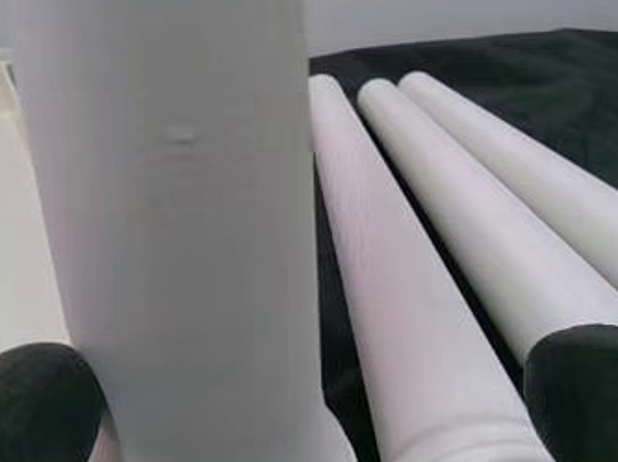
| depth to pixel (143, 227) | 8 cm |
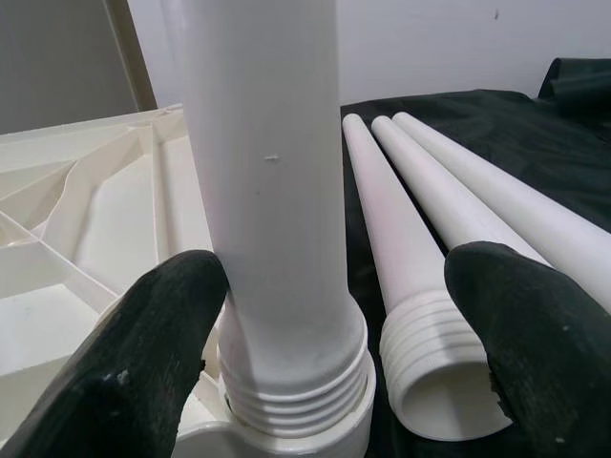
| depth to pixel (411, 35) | 54 cm |
